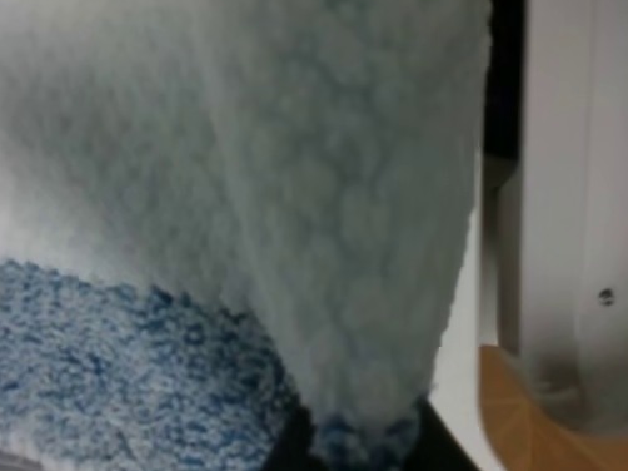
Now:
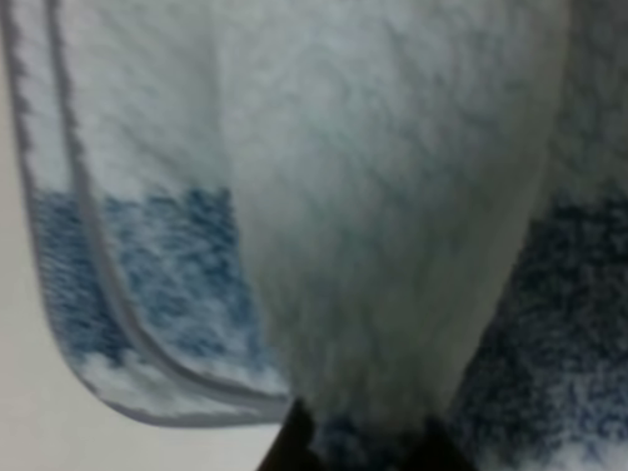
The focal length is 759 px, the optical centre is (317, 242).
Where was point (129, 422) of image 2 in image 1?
out of view
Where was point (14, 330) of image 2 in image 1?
out of view
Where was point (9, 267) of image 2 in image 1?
out of view
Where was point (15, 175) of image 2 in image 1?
out of view
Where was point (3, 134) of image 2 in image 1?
out of view
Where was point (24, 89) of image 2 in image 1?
out of view
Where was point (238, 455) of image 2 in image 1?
out of view
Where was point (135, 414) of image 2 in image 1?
out of view
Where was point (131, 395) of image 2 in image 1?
out of view
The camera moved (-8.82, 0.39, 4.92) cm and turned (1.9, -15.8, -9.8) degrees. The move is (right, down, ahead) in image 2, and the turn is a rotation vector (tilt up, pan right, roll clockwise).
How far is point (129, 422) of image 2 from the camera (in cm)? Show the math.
Match in image 1: out of view, so can't triangulate
Depth ≈ 20.9 cm
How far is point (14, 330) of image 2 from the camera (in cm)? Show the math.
Match in image 1: out of view, so can't triangulate
Depth ≈ 20.8 cm
